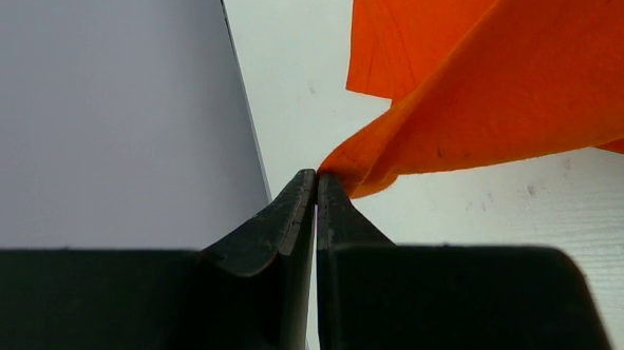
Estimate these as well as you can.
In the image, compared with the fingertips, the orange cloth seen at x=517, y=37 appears higher.
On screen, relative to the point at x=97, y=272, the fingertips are higher.
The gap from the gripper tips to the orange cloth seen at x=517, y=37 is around 15 cm.
